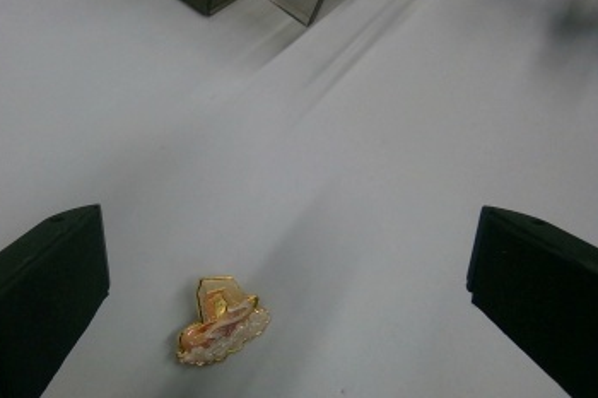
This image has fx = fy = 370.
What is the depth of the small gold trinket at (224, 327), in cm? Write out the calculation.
Actual span ~ 3.1 cm
Edge pixels: (211, 362), (240, 287)
Span in the image = sqrt((240 - 211)**2 + (362 - 287)**2) = 80 px
Depth = focal length * actual span / span in the image = 370 * 3.1 / 80 = 14.3 cm
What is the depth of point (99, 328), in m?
0.14
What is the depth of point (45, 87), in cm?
19.0
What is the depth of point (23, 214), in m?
0.16
